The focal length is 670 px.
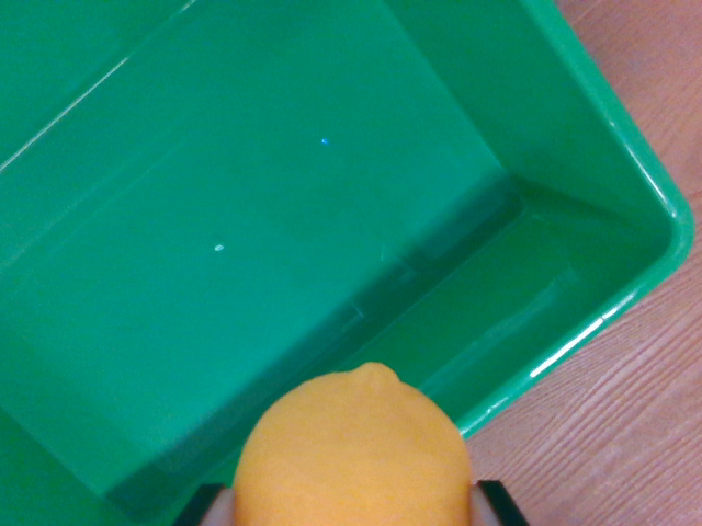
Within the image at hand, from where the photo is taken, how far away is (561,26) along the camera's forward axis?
299 millimetres

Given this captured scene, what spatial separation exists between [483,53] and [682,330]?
10.08 inches

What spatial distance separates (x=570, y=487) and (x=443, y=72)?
0.308m

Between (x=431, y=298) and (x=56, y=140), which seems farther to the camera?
(x=431, y=298)

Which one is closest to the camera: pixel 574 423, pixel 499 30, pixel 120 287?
pixel 499 30

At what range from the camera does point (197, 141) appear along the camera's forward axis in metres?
0.410

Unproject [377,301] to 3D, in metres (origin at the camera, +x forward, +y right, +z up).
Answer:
(0.444, 0.014, -0.021)

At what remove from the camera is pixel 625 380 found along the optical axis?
1.568ft

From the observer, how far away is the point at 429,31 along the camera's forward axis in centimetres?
38.5

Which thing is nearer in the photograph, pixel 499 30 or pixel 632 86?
pixel 499 30

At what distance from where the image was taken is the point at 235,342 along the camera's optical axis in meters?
0.439

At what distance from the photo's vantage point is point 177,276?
0.426m

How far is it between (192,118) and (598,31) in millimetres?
258

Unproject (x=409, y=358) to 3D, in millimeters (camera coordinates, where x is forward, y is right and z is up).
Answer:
(409, 33, -54)

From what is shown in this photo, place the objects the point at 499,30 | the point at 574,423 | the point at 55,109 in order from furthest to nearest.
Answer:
1. the point at 574,423
2. the point at 55,109
3. the point at 499,30

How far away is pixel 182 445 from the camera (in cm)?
45.0

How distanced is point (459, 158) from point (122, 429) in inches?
11.08

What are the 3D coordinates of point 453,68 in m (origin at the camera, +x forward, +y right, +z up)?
(0.394, 0.057, 0.118)

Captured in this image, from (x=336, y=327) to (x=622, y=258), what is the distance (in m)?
0.185

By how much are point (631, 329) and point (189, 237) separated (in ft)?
1.005

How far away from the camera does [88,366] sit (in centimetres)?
43.1

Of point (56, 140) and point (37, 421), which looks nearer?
point (56, 140)

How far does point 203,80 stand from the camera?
40.3 cm
